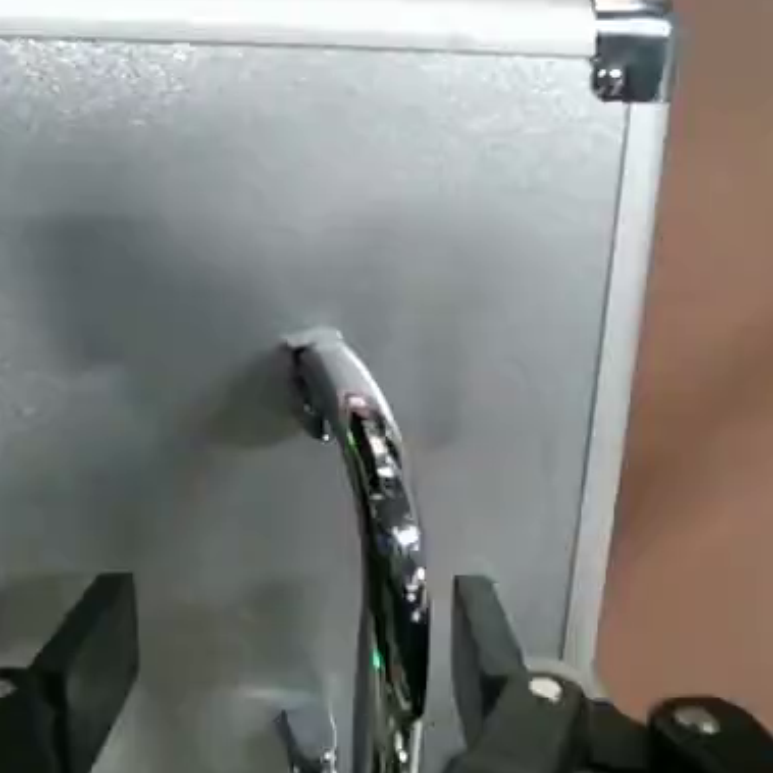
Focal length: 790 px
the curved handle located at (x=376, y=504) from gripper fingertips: 4.0 centimeters
